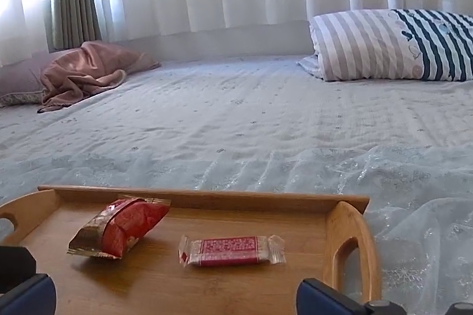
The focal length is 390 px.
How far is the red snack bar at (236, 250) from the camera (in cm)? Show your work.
Physical size ≈ 8.8 cm
Opposite edges: (179, 251), (284, 250)
Size in pixels = √((284 - 179)² + (251 - 250)²) = 105 px
Distance from the camera = focal length × physical size / size in pixels = 390 × 8.8 / 105 = 32.7 cm
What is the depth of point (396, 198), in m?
0.343
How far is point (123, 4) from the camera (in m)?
1.699
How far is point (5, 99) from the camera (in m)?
1.311
